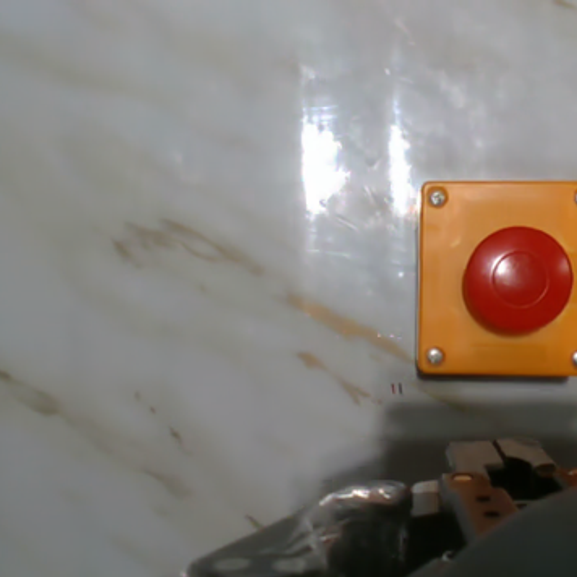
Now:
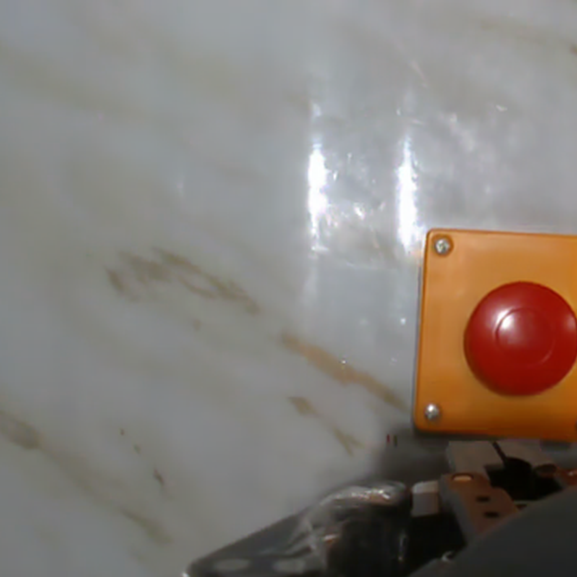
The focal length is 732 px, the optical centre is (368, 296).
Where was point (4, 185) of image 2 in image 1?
[6, 162]
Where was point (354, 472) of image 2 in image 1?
[361, 428]
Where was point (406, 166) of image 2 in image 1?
[396, 124]
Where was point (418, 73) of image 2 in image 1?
[406, 32]
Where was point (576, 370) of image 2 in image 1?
[569, 309]
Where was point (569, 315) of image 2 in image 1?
[562, 256]
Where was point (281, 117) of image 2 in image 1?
[273, 82]
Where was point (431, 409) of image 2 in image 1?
[434, 353]
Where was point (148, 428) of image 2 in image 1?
[161, 391]
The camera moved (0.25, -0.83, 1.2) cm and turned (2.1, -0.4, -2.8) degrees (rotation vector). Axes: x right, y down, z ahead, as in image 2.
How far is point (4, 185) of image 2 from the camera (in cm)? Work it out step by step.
In image 1: (6, 162)
Lens distortion: small
Without the rotation = (6, 162) rotated by (-2.1, 0.4, 2.8) degrees = (21, 173)
Shift in x = 21 - 4 = 17 px
Pixels from centre = 21 - 368 = -347 px
Depth = (focal length × move right - pixels from centre × move ahead) / shift = (732 × 0.25 - (-347) × 1.2) / 17 = (183 - (-416.4)) / 17 = 599.4 / 17 = 35.3 cm
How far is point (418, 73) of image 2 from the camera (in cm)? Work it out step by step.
In image 1: (406, 32)
Lens distortion: small
Without the rotation = (406, 32) rotated by (-2.1, 0.4, 2.8) degrees = (423, 64)
Shift in y = 64 - 73 = -9 px, too small to triangulate
Depth ≈ 35.3 cm
